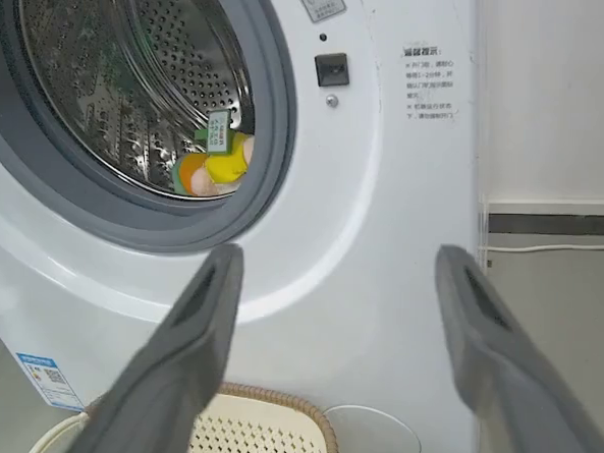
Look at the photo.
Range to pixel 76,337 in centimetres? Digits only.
61.6
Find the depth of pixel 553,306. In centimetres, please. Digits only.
77.0
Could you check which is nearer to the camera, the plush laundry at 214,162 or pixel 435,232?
pixel 435,232
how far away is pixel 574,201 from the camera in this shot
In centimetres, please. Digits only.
86.8
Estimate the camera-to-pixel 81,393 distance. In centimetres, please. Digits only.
69.3
